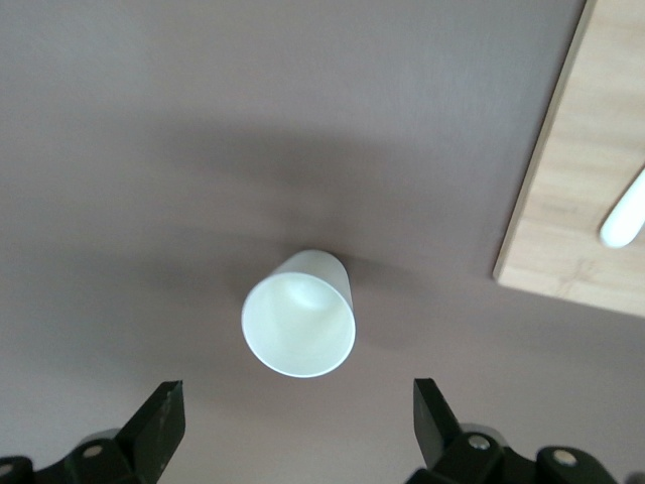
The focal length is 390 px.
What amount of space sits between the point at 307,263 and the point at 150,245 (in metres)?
0.157

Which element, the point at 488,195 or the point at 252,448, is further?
the point at 252,448

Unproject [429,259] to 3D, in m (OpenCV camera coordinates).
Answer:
(0.085, 0.013, 0.316)

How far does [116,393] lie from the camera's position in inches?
15.67

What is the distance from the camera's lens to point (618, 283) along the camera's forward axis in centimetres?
29.2

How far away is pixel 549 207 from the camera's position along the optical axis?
28.1 centimetres

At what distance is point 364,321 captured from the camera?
34.0 centimetres

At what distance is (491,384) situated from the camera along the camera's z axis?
34.2 centimetres

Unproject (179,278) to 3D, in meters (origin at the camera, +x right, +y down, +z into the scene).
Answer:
(-0.130, 0.032, 0.349)

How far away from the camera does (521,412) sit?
1.136 feet

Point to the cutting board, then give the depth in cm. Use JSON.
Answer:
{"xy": [585, 182], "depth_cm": 27.3}

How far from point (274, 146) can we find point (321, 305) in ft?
0.443

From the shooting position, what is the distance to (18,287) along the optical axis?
374mm

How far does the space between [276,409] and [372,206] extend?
221 millimetres

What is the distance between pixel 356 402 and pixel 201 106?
0.292 meters

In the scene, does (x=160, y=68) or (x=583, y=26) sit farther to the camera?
(x=160, y=68)

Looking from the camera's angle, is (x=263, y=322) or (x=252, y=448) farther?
(x=252, y=448)

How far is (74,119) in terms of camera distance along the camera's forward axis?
317mm
